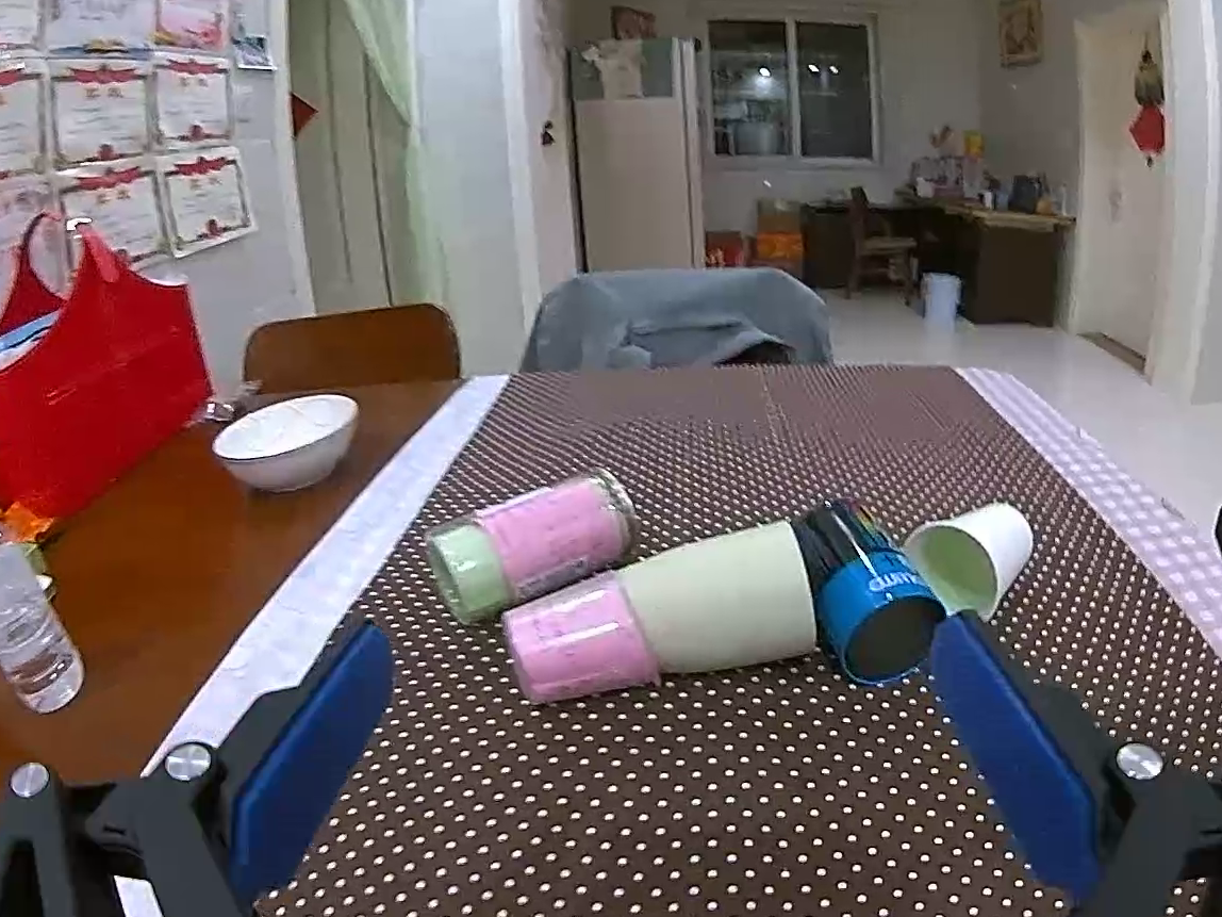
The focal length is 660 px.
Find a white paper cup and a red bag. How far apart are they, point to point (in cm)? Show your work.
White paper cup: at (728, 600), depth ≈ 32.9 cm
Red bag: at (113, 379), depth ≈ 63.0 cm
Difference across the image ≈ 76.2 cm
Depth difference = 63.0 − 32.9 = 30.1 cm
Straight-line distance = √(difference across the image² + depth difference²) = √(76.2² + 30.1²) = 81.9 cm
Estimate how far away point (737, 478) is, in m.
0.57
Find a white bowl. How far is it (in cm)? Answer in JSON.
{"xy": [279, 456], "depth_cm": 55.5}
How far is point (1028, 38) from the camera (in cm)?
336.9
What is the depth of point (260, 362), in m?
1.01
